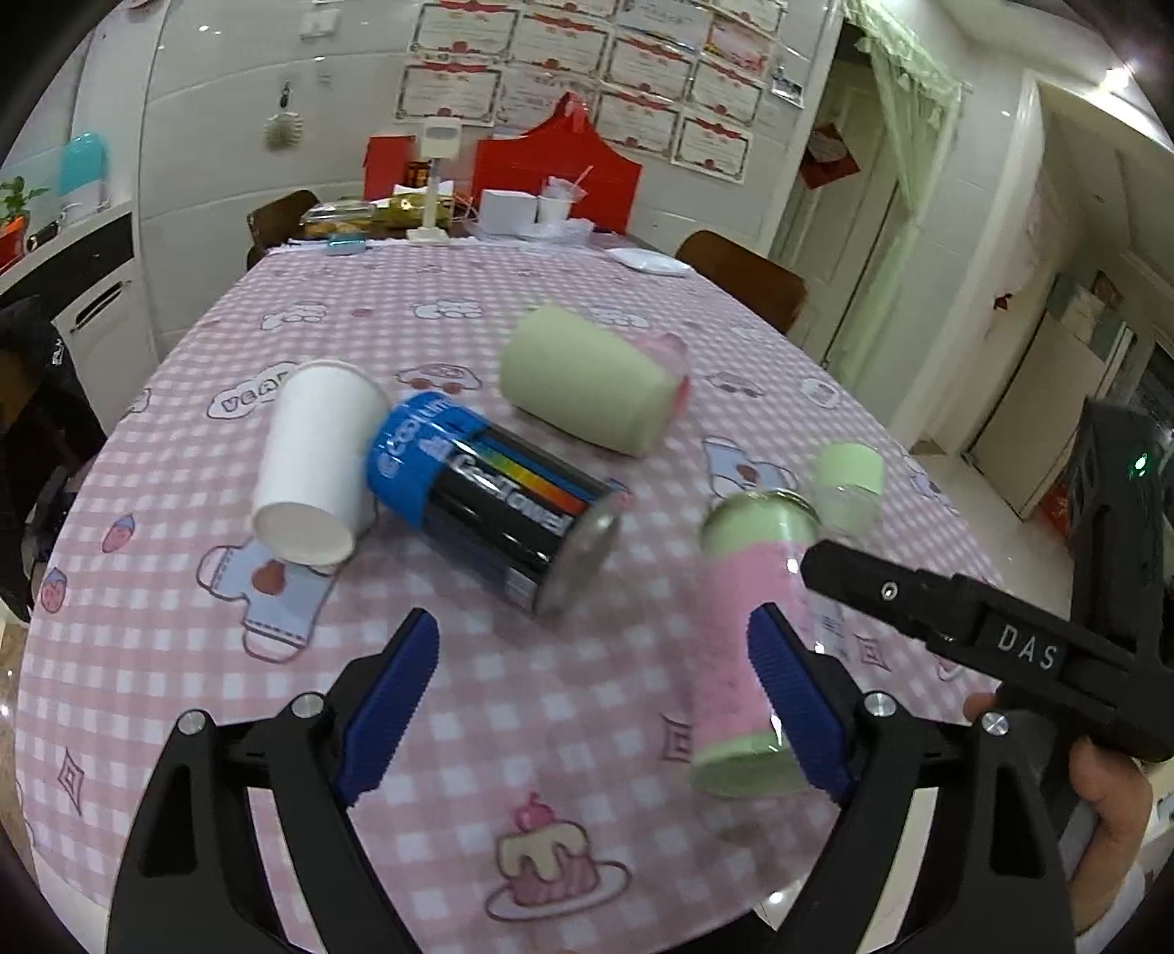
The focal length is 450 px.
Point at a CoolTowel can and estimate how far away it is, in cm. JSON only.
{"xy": [519, 514], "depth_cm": 17.2}
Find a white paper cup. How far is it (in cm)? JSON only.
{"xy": [312, 498], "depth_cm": 16.5}
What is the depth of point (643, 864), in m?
0.128
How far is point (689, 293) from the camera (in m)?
0.697
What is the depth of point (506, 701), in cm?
17.1
